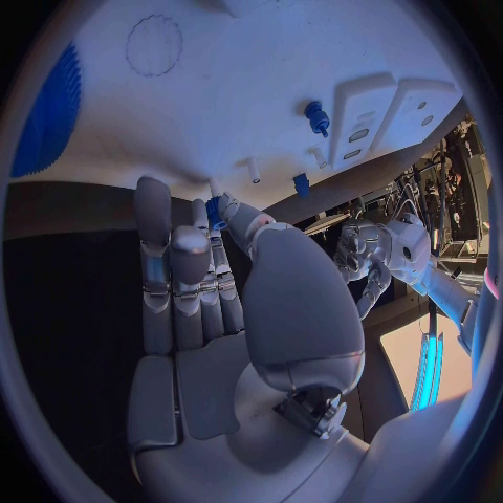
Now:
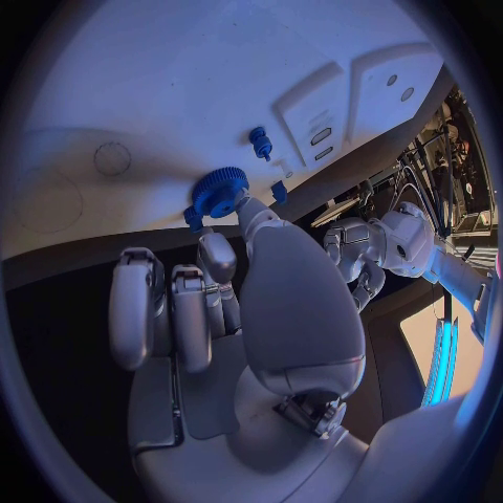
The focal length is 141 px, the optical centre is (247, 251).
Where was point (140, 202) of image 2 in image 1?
[158, 143]
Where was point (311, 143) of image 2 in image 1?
[349, 139]
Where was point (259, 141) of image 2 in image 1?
[317, 115]
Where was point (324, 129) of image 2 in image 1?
[363, 129]
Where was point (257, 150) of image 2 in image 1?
[314, 124]
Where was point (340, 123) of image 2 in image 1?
[376, 128]
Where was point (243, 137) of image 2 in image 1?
[300, 107]
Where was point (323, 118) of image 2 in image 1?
[368, 118]
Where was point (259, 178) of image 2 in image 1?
[289, 163]
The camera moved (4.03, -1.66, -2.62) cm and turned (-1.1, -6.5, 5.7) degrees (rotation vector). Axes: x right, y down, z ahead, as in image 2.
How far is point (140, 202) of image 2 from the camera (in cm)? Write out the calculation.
Same point in image 1: (158, 143)
Lens distortion: too large to triangulate
Depth ≈ 10.0 cm
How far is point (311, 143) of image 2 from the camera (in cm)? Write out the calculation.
Same point in image 1: (349, 139)
Lens distortion: too large to triangulate
Depth ≈ 11.4 cm
